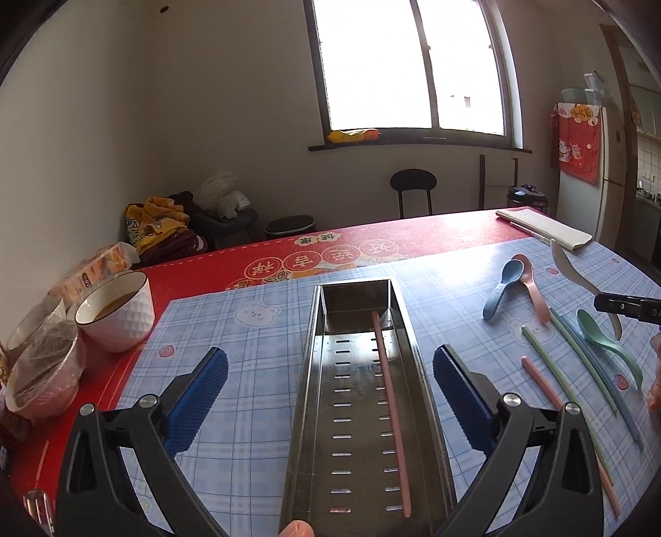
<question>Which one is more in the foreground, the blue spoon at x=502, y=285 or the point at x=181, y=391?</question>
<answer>point at x=181, y=391</answer>
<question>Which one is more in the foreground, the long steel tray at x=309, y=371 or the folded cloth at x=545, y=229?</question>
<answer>long steel tray</answer>
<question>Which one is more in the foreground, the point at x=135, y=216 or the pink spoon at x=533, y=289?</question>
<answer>pink spoon at x=533, y=289</answer>
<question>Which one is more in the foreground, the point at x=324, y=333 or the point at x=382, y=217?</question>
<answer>point at x=324, y=333</answer>
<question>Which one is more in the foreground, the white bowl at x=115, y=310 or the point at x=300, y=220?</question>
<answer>white bowl at x=115, y=310</answer>
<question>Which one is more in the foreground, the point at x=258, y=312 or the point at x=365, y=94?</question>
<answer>point at x=258, y=312</answer>
